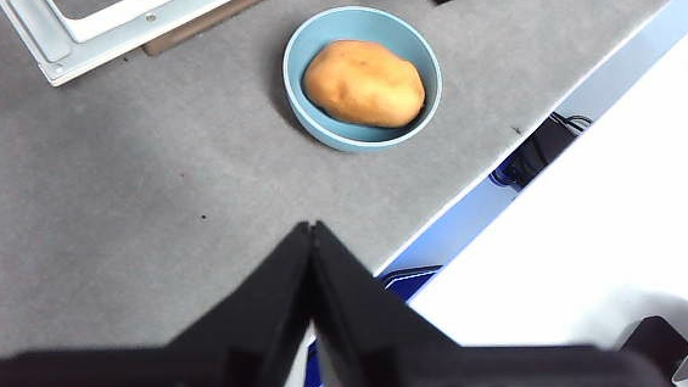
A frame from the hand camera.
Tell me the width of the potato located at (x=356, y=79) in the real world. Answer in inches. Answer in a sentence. The true width of the potato located at (x=356, y=79) is 2.5in.
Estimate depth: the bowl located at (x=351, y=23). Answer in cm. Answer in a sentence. Along the camera's viewing axis, the bowl located at (x=351, y=23) is 44.6cm out.
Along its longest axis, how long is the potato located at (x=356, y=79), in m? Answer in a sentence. Along its longest axis, the potato located at (x=356, y=79) measures 0.092m.
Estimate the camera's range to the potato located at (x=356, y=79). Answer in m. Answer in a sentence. The camera is separated from the potato located at (x=356, y=79) by 0.408m.
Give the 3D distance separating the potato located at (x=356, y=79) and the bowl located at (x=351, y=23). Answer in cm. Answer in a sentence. The 3D distance between the potato located at (x=356, y=79) and the bowl located at (x=351, y=23) comes to 6.2cm.
